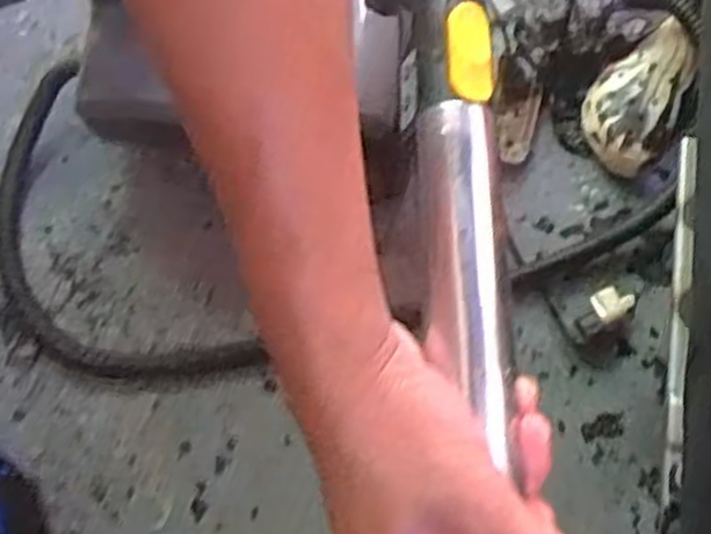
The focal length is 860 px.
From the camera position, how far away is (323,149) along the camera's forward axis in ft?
0.954

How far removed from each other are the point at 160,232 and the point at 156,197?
0.044m

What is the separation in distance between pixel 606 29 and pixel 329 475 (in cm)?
79.3

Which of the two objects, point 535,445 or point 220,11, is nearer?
point 220,11

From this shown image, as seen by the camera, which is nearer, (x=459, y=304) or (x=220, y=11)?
(x=220, y=11)

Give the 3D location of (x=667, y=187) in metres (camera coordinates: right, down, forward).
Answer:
(0.346, -0.087, 0.910)

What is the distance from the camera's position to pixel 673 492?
1.501ft

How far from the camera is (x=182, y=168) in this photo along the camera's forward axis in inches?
41.38

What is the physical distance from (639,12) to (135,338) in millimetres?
692

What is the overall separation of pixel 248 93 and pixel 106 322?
78.9 centimetres

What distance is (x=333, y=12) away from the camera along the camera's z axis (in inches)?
11.25

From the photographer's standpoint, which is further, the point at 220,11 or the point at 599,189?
the point at 599,189

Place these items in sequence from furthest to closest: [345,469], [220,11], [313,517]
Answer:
1. [313,517]
2. [345,469]
3. [220,11]

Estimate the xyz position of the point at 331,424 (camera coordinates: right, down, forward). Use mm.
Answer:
(-7, 52, 299)

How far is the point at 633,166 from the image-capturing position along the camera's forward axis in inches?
35.92

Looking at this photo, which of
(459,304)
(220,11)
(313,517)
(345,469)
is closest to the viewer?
(220,11)

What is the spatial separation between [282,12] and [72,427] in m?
0.798

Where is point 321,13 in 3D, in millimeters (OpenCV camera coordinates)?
(-11, -84, 282)

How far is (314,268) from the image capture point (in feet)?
0.957

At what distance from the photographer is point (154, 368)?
0.989m

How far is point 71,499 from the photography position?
0.954 meters

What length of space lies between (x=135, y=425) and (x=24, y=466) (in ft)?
0.378

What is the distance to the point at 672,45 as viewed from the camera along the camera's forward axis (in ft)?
2.951
